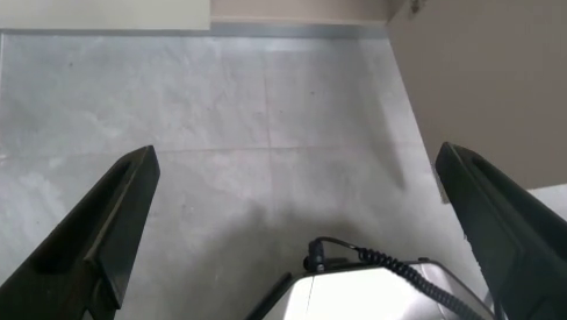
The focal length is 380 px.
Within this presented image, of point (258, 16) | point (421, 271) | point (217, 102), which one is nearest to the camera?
point (421, 271)

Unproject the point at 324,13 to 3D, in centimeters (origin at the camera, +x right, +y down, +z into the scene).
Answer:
(7.8, -28.5, 74.6)

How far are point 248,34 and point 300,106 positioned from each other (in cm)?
19.2

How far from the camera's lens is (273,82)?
0.860 m

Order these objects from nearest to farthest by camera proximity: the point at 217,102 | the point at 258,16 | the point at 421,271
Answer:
the point at 421,271, the point at 258,16, the point at 217,102

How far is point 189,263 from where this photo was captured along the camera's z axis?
756 mm

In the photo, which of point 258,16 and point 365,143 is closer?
point 258,16

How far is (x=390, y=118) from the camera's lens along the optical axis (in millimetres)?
902

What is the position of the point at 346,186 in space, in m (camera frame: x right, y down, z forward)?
(0.139, 0.059, 0.846)

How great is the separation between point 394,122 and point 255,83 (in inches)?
13.33

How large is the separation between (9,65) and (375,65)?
2.600 ft

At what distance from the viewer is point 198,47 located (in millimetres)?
839

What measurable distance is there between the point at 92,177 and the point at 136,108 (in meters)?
0.166

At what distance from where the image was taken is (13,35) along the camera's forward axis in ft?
2.479

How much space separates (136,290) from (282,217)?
1.075 feet

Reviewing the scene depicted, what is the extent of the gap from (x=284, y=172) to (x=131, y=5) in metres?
0.430

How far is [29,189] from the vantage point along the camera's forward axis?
0.713 meters

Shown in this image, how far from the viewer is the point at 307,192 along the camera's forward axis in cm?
82.6

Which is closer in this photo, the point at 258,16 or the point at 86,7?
the point at 86,7

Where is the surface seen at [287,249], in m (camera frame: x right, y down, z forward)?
(0.007, 0.188, 0.796)

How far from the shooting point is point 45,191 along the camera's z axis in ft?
2.360

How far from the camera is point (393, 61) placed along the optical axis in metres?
0.933

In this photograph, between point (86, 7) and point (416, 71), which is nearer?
point (86, 7)
